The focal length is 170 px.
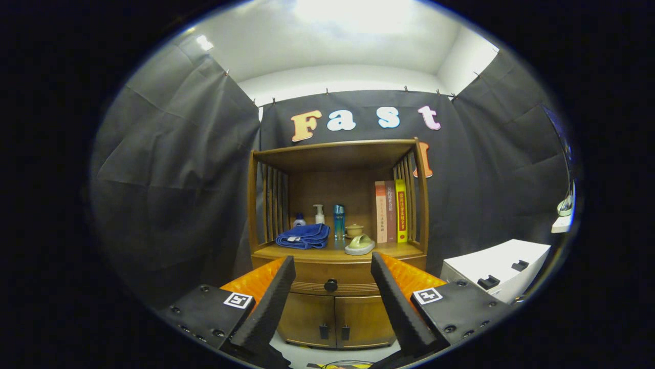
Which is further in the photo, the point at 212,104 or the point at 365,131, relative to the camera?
the point at 365,131

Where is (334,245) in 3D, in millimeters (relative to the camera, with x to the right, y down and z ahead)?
(12, 250, 640)

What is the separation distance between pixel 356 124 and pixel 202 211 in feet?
4.31

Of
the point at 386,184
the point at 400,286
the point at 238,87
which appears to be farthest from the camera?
the point at 238,87

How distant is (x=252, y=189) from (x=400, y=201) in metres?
0.56

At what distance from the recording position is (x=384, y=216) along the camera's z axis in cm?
64.3

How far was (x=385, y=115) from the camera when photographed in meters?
1.25

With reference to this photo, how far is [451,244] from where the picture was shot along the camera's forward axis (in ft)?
3.41

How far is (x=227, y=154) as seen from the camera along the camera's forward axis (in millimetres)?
986

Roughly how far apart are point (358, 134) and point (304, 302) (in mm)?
1286

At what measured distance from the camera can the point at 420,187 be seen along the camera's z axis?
473 millimetres

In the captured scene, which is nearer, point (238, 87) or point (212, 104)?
point (212, 104)

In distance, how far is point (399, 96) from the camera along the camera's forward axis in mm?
1289

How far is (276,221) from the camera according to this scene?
0.72 metres

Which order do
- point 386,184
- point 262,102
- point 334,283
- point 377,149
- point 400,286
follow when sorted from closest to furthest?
point 400,286 → point 334,283 → point 377,149 → point 386,184 → point 262,102

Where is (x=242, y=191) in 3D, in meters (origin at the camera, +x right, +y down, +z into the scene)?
(-0.674, 0.006, 1.142)

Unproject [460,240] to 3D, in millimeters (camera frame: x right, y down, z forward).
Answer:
(1067, 469, 1023)

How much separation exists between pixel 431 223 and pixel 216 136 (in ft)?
5.54

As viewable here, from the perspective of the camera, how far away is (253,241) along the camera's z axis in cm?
51.2

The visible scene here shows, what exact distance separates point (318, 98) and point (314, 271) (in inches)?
63.92

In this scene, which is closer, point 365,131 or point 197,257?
point 197,257

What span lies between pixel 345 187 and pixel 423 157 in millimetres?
786

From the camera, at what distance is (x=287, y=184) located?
2.899 feet
